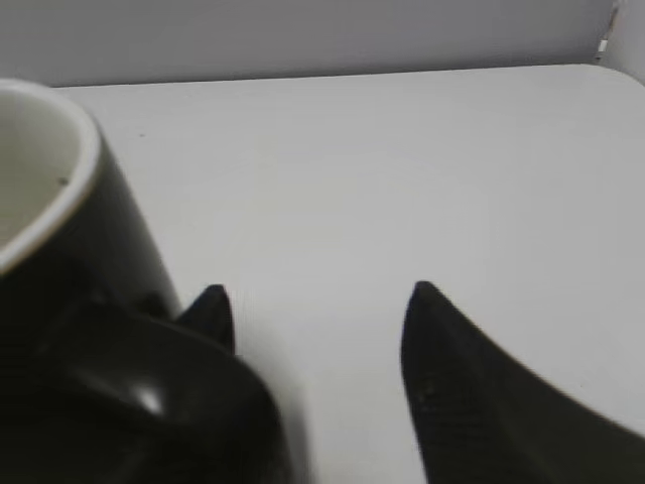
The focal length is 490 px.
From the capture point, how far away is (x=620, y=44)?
1.016ft

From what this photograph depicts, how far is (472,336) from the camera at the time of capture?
9.4cm

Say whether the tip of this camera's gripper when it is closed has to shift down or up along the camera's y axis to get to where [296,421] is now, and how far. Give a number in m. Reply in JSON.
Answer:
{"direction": "down", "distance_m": 0.027}

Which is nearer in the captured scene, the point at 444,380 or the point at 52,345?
the point at 52,345

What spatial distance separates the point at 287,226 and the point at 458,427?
4.64 inches

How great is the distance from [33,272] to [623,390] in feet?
0.48

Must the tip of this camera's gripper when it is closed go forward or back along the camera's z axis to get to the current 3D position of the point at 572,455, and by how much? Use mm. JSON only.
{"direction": "back", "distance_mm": 62}

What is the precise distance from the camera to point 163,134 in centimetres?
24.5

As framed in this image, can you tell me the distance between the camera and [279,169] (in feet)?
0.72

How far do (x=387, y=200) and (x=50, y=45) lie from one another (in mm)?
225

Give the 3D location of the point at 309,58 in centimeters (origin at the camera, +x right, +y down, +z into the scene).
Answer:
(-0.9, -10.3, 30.9)

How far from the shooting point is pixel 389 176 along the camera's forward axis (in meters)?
0.22

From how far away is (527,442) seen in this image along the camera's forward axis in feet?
0.20

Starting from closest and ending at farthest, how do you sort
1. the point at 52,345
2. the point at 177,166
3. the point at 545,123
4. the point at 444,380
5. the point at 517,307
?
the point at 52,345
the point at 444,380
the point at 517,307
the point at 177,166
the point at 545,123

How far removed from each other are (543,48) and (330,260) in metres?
0.23

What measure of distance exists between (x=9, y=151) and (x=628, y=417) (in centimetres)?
16.3

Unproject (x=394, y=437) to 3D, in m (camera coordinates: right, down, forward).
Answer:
(0.018, 0.055, 0.128)

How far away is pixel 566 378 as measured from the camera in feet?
0.46

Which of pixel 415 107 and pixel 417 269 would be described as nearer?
pixel 417 269

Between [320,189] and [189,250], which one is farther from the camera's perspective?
[320,189]

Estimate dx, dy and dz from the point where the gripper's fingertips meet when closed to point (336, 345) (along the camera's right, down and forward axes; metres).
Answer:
(0.005, 0.011, 0.029)

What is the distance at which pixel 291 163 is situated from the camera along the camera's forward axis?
225mm

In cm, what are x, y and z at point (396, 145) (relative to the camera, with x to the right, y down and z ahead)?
(3.4, -3.7, 23.5)

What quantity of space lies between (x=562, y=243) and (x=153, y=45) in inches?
9.73

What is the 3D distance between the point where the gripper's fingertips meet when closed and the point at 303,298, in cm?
4.3

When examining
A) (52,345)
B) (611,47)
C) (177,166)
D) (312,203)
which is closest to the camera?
(52,345)

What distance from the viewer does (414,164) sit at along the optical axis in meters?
0.22
